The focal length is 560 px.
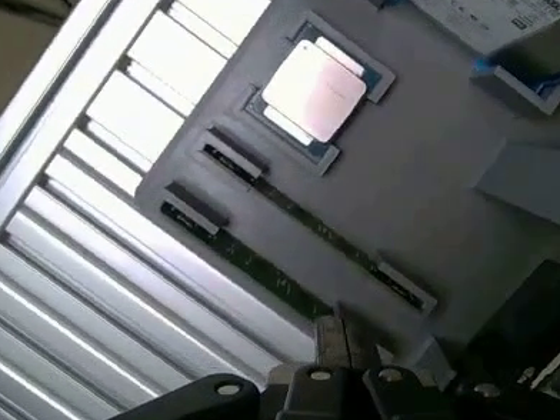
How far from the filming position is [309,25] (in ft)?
0.908

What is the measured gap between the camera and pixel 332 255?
0.997ft

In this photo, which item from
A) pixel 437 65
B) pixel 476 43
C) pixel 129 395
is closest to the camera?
pixel 476 43

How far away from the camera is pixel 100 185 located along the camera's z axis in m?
0.313

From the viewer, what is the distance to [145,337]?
1.082 feet

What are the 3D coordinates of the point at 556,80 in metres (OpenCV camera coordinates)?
(0.124, -0.058, 0.243)

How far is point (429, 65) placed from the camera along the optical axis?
0.937ft

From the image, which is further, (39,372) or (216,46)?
(39,372)

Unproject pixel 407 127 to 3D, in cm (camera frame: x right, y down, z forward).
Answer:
(6.7, -4.3, 29.1)

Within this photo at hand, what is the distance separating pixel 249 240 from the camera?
12.03 inches

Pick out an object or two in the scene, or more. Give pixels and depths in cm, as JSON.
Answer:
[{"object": "tray", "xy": [457, 155], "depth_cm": 29.2}]

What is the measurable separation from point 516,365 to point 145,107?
221 mm

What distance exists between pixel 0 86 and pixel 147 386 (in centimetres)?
101.6

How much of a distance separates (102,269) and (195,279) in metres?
0.053

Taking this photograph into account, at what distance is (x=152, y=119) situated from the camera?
30.6cm

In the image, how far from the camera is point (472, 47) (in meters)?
0.271

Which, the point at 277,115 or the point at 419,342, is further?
the point at 419,342

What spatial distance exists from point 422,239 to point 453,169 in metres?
0.041
